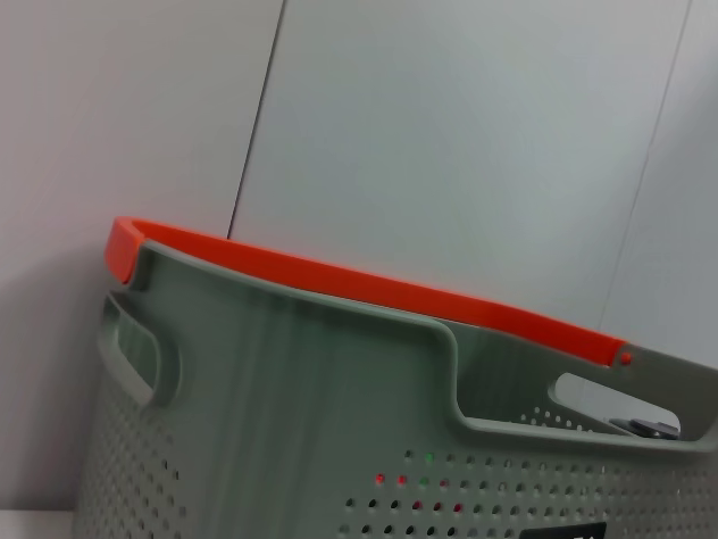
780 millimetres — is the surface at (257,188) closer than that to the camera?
Yes.
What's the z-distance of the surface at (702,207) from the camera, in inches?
Roughly 29.3 inches from the viewpoint.
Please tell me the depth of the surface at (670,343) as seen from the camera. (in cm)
About 76.2 centimetres from the camera.
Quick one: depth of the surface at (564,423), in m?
I'd say 0.551 metres.
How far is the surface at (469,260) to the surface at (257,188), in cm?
My estimate is 20.7 centimetres.
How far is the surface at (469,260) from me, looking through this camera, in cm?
60.6 centimetres.
